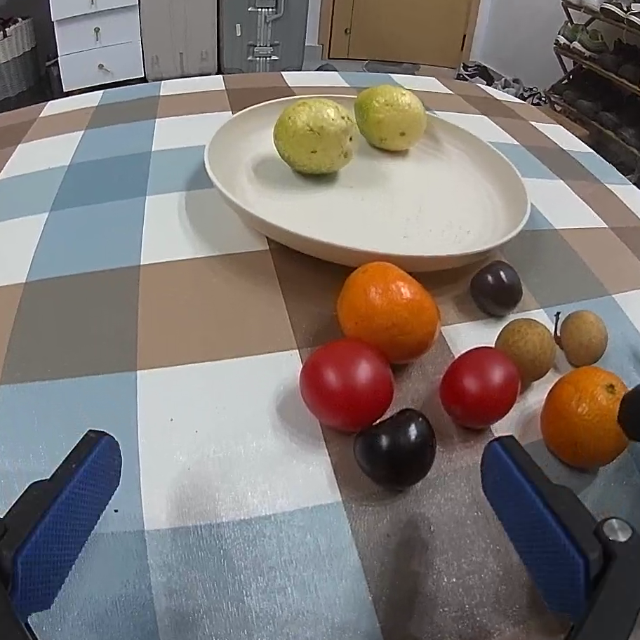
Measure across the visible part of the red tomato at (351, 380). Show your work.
True size: about 3.4 cm
Endpoints: (312, 413), (382, 355)
Size in the image = sqrt((382 - 312)^2 + (413 - 355)^2) = 91 px
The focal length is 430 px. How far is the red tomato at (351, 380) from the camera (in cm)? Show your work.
Depth = focal length * true size / size in the image = 430 * 3.4 / 91 = 16.1 cm
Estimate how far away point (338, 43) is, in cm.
211.6
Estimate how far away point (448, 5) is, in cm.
198.8
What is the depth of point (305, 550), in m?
0.13
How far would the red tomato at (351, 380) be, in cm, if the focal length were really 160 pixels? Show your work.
Depth = focal length * true size / size in the image = 160 * 3.4 / 91 = 6.0 cm
